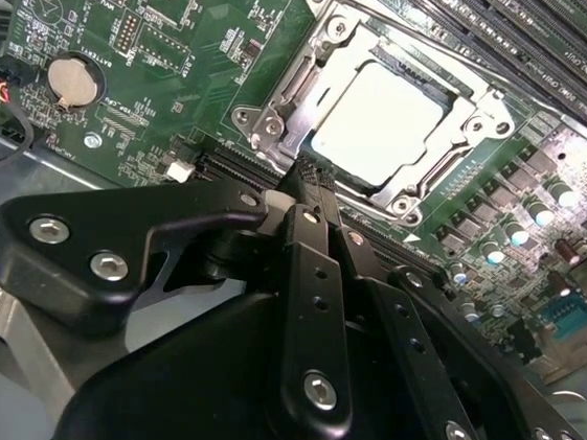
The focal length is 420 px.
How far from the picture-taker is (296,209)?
12.0cm

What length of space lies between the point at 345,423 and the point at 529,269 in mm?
196

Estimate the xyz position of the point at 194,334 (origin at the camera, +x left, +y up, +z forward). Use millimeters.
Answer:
(17, -20, 71)

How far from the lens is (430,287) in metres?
0.119

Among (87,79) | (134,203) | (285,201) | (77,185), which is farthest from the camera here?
(77,185)

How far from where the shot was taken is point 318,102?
16.4 cm

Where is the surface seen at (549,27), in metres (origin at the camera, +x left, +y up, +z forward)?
(-0.093, 0.070, 0.151)

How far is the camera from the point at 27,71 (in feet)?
0.530

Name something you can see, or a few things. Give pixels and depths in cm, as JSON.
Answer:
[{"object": "coin battery", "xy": [73, 77], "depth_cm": 16.1}, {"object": "cpu cover", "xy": [291, 89], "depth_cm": 16.2}]

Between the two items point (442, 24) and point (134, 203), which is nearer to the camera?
point (134, 203)

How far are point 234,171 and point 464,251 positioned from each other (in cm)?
12.3

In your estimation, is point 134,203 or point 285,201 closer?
point 134,203

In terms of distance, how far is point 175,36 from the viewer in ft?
0.515

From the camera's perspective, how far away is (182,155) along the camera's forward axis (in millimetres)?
168

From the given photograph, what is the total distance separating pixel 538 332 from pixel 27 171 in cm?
27.5

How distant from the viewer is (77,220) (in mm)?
74

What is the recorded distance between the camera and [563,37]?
0.153m

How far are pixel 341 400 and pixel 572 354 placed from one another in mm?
216
